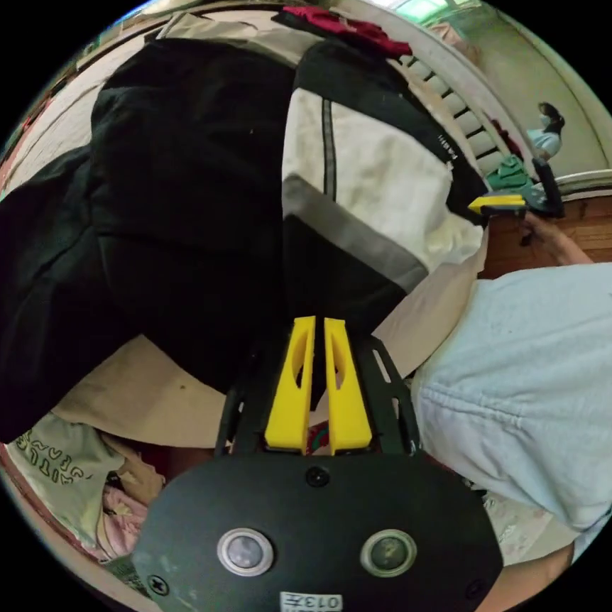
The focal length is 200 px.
In this image, the depth of pixel <405, 170> is roughly 0.164 m.
In camera coordinates, pixel <440, 385> has a depth of 0.210 m.
The z-distance from the camera to pixel <226, 177> is 0.129 m.
